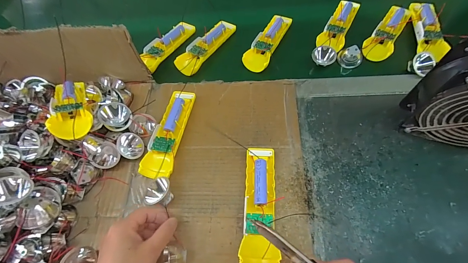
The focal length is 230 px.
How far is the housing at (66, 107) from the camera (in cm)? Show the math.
Endpoints: (69, 81), (69, 140)
True size ~ 9.2 cm
Size in the image = 140 - 81 = 59 px
Distance = focal length * true size / size in the image = 230 * 9.2 / 59 = 35.9 cm
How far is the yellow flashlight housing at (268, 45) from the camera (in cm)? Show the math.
Endpoints: (281, 15), (250, 71)
True size ~ 12.9 cm
Size in the image = sqrt((281 - 250)**2 + (71 - 15)**2) = 64 px
Distance = focal length * true size / size in the image = 230 * 12.9 / 64 = 46.4 cm
